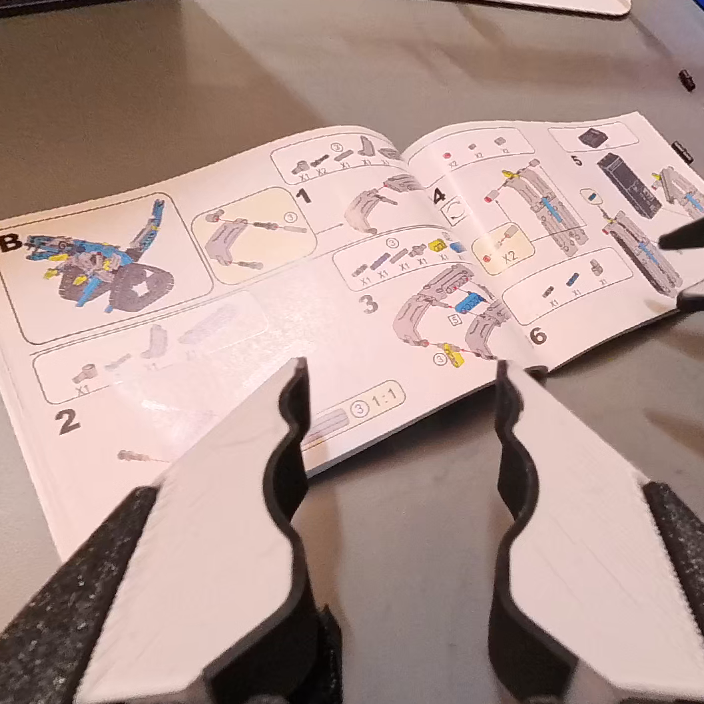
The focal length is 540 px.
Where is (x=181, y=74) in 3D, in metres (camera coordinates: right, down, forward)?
(-0.074, -0.121, 0.270)

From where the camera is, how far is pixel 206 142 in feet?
0.82

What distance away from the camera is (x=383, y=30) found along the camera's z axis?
32.8 centimetres

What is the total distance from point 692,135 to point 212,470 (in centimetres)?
38.4

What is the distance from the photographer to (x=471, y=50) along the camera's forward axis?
0.34 m

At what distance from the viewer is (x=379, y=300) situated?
0.20 metres

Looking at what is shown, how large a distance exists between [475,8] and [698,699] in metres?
0.41

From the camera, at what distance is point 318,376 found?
0.18m

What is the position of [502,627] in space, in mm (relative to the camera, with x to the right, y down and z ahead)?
(21, 39, 68)

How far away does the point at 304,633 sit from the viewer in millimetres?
69

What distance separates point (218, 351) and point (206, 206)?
6.1cm

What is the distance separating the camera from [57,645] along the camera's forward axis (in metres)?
0.07

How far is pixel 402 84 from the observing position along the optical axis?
304 mm

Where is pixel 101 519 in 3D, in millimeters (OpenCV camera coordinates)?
(-70, 49, 157)

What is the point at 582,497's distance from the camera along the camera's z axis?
3.26 inches
